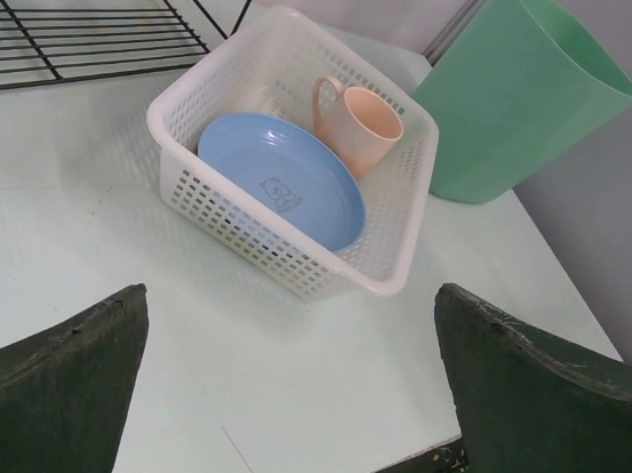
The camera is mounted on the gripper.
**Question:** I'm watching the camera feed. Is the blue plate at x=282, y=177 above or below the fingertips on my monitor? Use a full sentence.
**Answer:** In the shot, the blue plate at x=282, y=177 is above the fingertips.

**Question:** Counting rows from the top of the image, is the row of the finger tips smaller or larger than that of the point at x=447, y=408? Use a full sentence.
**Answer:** The row number is smaller for the finger tips.

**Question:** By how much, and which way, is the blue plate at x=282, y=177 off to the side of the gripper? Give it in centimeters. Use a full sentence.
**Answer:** I need to move sideways to line up with the blue plate at x=282, y=177, and the move is 1.3 centimeters to the left.

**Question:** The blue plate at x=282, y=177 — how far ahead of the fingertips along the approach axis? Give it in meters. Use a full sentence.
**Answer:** Counting only the direction the gripper points, the blue plate at x=282, y=177 is ahead of the jaw tips by 0.328 meters.

